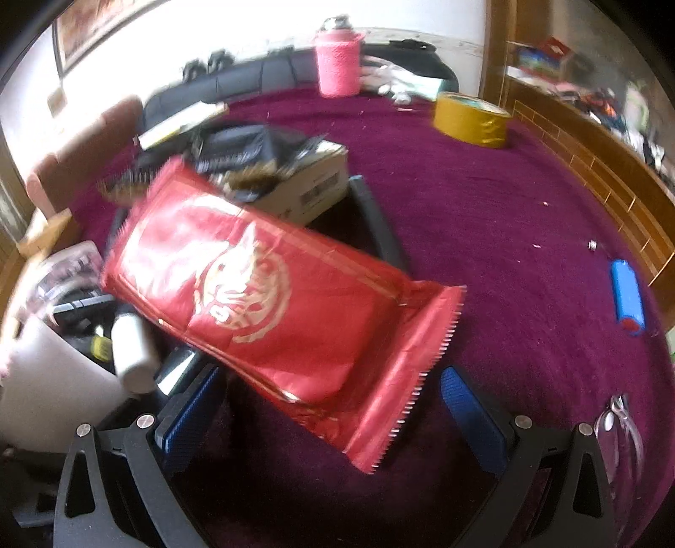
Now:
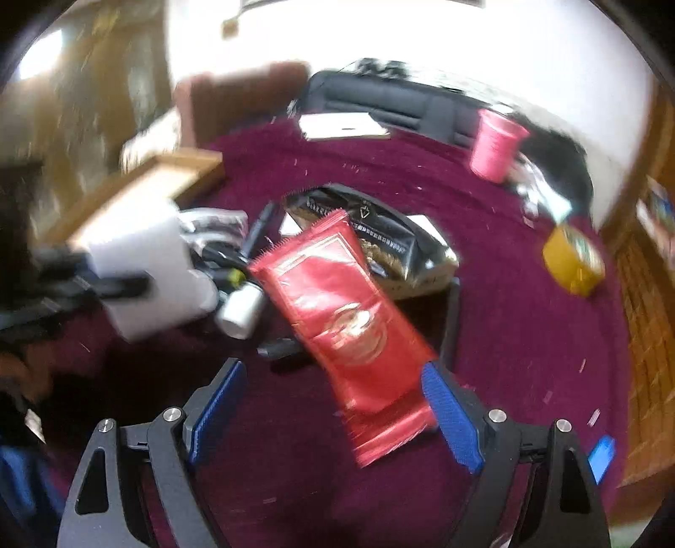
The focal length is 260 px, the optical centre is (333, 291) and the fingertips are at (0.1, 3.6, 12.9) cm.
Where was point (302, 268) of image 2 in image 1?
[142, 245]
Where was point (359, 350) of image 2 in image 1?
[256, 309]
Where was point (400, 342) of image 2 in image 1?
[312, 265]
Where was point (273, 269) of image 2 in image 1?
[118, 271]
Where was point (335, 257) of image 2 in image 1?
[175, 207]
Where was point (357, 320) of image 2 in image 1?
[231, 266]
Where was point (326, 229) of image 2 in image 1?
[160, 187]
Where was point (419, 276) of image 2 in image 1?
[295, 165]
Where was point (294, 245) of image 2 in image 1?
[131, 226]
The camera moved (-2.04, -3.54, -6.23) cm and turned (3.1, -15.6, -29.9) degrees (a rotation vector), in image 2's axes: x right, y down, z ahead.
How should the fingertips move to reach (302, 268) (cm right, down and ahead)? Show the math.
In image 1: (142, 245)
Lens distortion: too large to triangulate
Depth by eye: about 18.3 cm
Right of the camera = (x - centre x) * depth / focal length = (302 - 333) * 18.3 / 260 = -2.2 cm
Down from the camera = (y - centre y) * depth / focal length = (268 - 291) * 18.3 / 260 = -1.6 cm
Offset = (right, down, depth) - fingertips = (-2.2, -1.6, 18.3) - (0.1, 3.6, 12.9) = (-2.3, -5.2, 5.4) cm
Between the fingers? no
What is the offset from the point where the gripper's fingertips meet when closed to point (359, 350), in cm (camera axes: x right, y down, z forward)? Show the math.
In image 1: (256, 309)
Lens distortion: small
Without the rotation = (256, 309) rotated by (-3.1, 15.6, 29.9) degrees = (324, 300)
Shift in y = 300 - 350 = -50 px
Pixels from centre = 300 - 291 = 9 px
Depth = (focal length * move down - pixels from centre * move ahead) / shift = (260 * (-3.54) - 9 * (-6.23)) / (-50) = (-920.4 - (-56.07)) / (-50) = -864.33 / (-50) = 17.3 cm
Right of the camera: about 1.8 cm
Down from the camera: about 4.1 cm
Offset = (right, down, depth) - fingertips = (1.8, 4.1, 17.3) - (0.1, 3.6, 12.9) = (1.7, 0.5, 4.4) cm
Between the fingers? no
